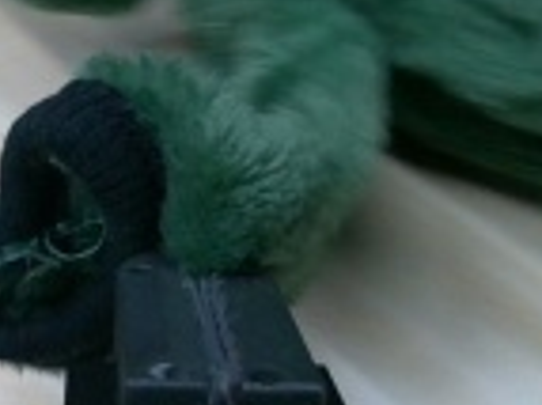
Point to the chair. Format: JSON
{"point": null}
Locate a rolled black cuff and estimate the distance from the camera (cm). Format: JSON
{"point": [51, 225], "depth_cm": 10}
